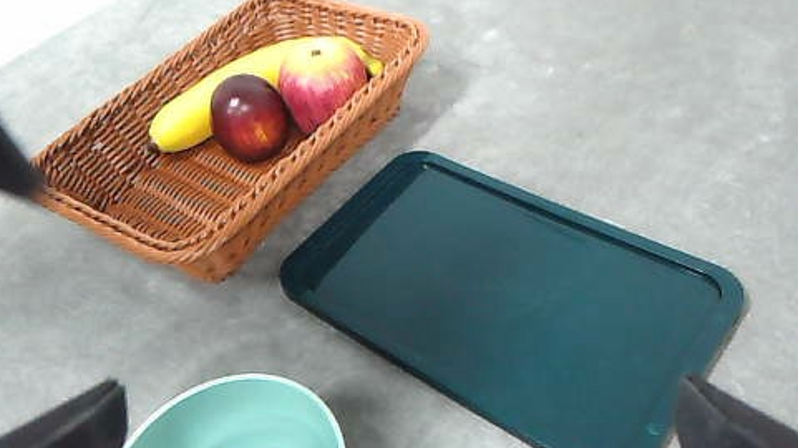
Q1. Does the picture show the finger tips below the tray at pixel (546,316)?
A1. Yes

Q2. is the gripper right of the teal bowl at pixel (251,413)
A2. Yes

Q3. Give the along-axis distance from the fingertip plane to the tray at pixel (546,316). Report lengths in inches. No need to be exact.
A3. About 12 in

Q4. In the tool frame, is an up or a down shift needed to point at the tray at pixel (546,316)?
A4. Down

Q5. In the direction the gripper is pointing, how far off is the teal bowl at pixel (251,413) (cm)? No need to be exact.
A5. About 24 cm

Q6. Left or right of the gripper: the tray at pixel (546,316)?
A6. Right

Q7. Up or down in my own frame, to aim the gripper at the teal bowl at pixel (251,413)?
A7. Down

